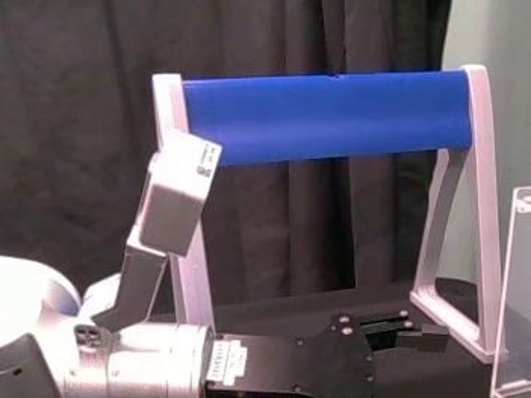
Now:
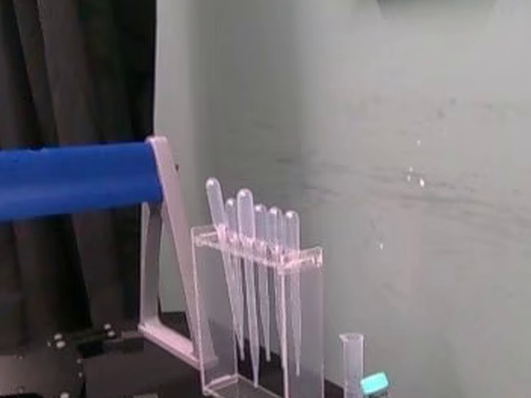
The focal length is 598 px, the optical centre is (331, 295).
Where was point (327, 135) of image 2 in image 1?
out of view
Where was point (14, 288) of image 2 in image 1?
[282, 227]
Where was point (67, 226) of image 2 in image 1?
[341, 168]
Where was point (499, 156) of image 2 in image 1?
out of view
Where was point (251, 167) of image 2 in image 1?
out of view
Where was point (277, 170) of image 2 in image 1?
out of view
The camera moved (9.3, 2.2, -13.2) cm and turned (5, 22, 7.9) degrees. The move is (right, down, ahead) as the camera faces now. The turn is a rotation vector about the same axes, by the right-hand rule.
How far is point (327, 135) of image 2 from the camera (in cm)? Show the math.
Match in image 1: out of view, so can't triangulate
Depth by eye ≈ 100.9 cm
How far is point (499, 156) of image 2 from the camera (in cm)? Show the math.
Match in image 1: out of view, so can't triangulate
Depth by eye ≈ 76.0 cm
